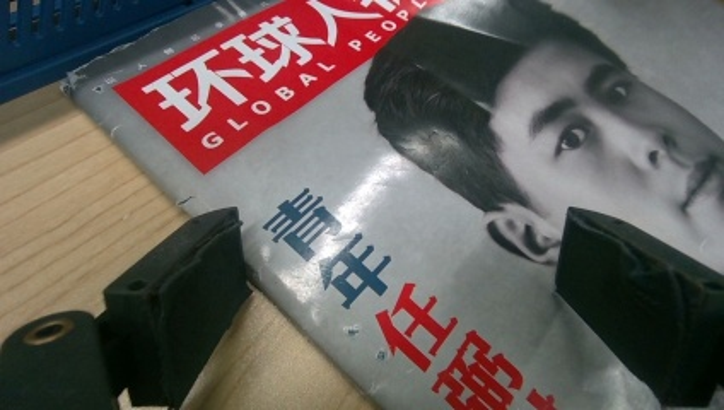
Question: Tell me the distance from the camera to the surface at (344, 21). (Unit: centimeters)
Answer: 15 centimeters.

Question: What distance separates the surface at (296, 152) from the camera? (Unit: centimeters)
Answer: 11 centimeters.

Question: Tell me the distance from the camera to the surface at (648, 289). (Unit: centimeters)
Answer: 7 centimeters.

